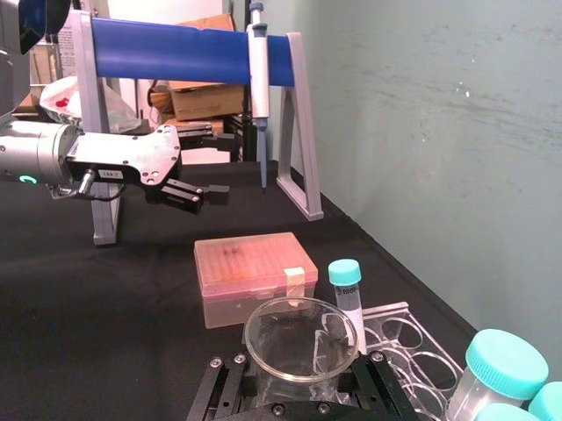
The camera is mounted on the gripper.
| Distance (the spot at pixel (392, 267), the pipette at (258, 87)) | 0.306 m |
| depth at the pipette at (258, 87) | 0.476 m |
| Euclidean the blue stand at (184, 53)–the tip box at (250, 267) | 0.297 m |
| far object the tip box at (250, 267) vs the blue stand at (184, 53) | the blue stand |
| the spot at pixel (170, 113) z distance from camera | 2.130 m |
| camera-to-spot at pixel (342, 57) distance | 1.030 m |
| further back: the spot at pixel (474, 41) or the spot at pixel (367, 188) | the spot at pixel (367, 188) |
